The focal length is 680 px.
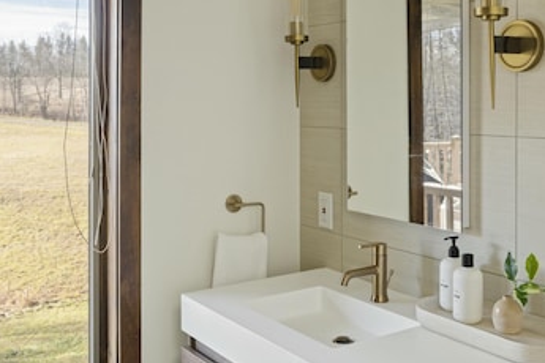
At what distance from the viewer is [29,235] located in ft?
6.35

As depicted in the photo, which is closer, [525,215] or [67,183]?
[525,215]

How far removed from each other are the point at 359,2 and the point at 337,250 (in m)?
0.77

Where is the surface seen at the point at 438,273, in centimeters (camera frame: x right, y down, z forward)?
(44, 24, 178)

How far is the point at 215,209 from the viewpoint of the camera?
2.16m

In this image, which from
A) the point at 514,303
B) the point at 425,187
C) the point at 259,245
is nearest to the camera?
the point at 514,303

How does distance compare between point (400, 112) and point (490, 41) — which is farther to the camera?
point (400, 112)

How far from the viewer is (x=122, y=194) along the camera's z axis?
199cm

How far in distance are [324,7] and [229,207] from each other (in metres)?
0.71

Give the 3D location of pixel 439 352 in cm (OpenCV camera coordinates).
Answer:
(36, 36, 145)

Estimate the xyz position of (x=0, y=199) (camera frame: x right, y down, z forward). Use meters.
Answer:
(-0.72, 0.05, 1.89)

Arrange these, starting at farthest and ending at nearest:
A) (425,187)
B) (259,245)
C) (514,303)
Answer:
1. (259,245)
2. (425,187)
3. (514,303)

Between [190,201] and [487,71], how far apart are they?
97cm

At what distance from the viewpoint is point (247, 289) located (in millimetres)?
2026

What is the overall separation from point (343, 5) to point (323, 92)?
285 mm

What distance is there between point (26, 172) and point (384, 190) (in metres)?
0.99

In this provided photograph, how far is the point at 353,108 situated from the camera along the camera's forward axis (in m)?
2.03

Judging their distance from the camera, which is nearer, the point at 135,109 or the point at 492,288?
the point at 492,288

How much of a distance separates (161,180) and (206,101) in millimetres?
278

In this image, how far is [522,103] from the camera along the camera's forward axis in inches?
60.3

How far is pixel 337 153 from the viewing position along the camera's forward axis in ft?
6.97

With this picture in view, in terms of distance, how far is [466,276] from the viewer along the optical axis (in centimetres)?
151

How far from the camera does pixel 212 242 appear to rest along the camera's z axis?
2155 millimetres
